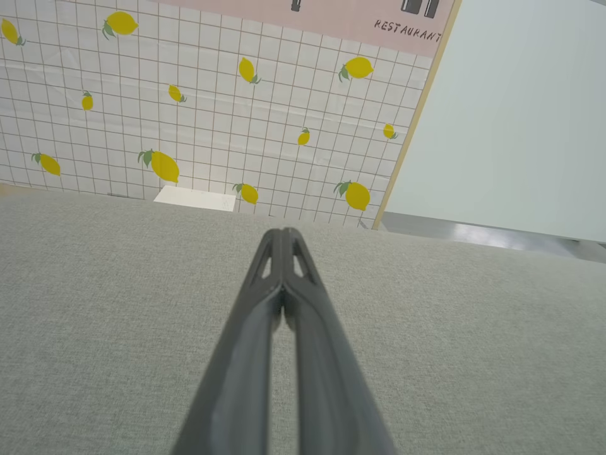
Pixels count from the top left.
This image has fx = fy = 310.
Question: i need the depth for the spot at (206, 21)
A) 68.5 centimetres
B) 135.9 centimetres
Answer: A

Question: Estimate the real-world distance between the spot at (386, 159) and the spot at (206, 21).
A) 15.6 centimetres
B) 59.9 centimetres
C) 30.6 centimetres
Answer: B

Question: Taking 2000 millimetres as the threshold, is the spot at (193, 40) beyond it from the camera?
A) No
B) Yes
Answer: A

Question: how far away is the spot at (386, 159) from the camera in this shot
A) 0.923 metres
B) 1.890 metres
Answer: A

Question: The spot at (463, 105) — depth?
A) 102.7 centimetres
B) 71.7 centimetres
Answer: A

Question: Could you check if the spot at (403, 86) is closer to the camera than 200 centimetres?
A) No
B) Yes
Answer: B

